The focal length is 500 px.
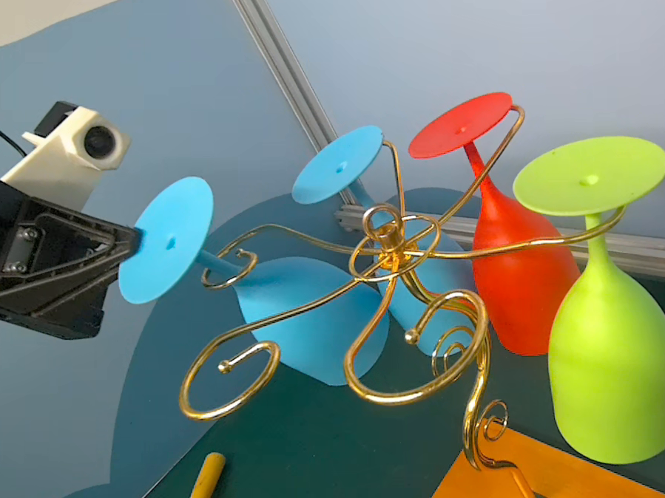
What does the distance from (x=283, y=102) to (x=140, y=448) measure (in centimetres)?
57.2

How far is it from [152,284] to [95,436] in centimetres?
62.7

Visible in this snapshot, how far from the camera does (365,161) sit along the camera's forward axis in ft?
1.20

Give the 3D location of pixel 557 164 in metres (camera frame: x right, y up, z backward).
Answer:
(0.123, 0.045, -0.257)

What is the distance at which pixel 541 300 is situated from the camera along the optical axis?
0.35 meters

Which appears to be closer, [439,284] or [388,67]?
[439,284]

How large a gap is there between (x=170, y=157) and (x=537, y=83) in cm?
55.5

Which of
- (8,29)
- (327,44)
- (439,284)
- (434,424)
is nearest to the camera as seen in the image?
(439,284)

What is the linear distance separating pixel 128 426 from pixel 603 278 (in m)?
0.79

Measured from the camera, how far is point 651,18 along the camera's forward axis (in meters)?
0.42

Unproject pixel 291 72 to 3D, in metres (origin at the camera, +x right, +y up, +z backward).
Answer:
(-0.056, 0.279, -0.932)

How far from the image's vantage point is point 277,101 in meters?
0.94

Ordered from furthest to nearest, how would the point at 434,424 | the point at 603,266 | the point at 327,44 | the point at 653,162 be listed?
the point at 327,44
the point at 434,424
the point at 603,266
the point at 653,162

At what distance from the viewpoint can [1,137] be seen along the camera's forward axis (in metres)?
0.76

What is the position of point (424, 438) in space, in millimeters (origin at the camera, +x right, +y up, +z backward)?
(113, -216, -591)

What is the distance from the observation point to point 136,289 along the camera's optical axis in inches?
12.57

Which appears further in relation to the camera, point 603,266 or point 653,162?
point 603,266

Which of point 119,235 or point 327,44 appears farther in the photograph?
point 327,44

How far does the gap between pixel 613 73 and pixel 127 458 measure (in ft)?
2.79

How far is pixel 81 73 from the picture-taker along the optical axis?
31.38 inches

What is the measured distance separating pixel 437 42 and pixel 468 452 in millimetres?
493

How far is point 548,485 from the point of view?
43.8cm

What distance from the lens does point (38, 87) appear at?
2.544 feet
